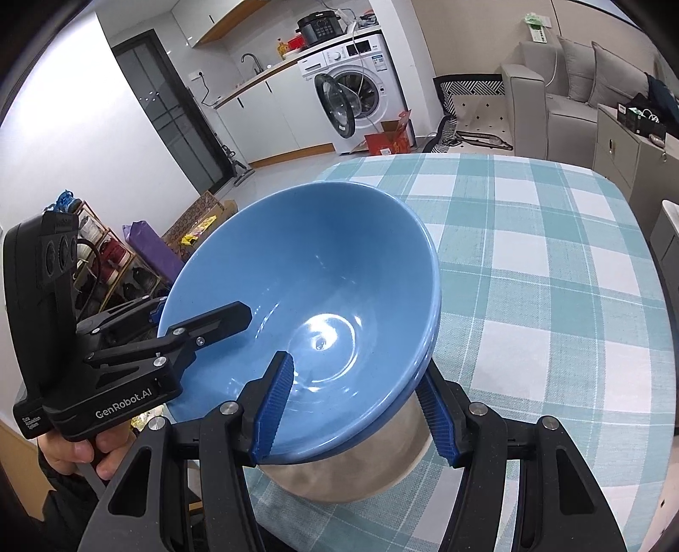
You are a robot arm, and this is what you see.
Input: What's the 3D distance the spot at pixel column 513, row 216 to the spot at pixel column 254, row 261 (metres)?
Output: 0.350 metres.
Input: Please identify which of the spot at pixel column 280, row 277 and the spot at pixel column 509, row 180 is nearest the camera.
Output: The spot at pixel column 280, row 277.
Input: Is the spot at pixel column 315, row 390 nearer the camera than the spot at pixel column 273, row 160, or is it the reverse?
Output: The spot at pixel column 315, row 390.
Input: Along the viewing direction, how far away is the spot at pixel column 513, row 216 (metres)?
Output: 0.319 metres.
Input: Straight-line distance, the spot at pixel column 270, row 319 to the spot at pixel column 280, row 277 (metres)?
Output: 0.034 metres.
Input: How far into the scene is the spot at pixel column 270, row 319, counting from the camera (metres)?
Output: 0.194 metres.
